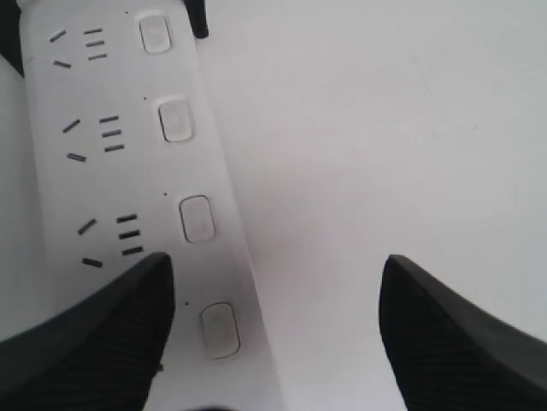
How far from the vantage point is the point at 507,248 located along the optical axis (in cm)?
19.5

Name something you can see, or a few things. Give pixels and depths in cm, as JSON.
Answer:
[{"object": "switch", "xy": [218, 330], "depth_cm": 14.8}, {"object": "sockets", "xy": [106, 240], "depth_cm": 15.4}]

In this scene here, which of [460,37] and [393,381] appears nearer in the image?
[393,381]

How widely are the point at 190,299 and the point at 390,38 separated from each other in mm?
163

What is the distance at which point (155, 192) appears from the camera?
16.2cm

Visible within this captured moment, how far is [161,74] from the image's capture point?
0.175m

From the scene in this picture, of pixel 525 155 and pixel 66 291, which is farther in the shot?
pixel 525 155

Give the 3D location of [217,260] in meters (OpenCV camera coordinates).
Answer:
(-0.020, 0.027, 0.155)

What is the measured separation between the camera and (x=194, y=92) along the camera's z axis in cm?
17.5

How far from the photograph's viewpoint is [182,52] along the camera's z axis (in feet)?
0.591

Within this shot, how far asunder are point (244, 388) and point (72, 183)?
9.7 centimetres

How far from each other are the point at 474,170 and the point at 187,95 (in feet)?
0.454

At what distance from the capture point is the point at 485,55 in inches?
8.71

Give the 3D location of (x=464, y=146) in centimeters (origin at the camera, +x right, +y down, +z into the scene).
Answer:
(9.4, -2.0, 20.6)

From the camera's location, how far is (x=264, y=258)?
7.24 inches

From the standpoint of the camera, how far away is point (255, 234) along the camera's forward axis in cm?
18.6

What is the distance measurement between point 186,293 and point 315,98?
0.112m

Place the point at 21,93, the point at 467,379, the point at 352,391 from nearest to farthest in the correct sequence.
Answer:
the point at 467,379 → the point at 352,391 → the point at 21,93
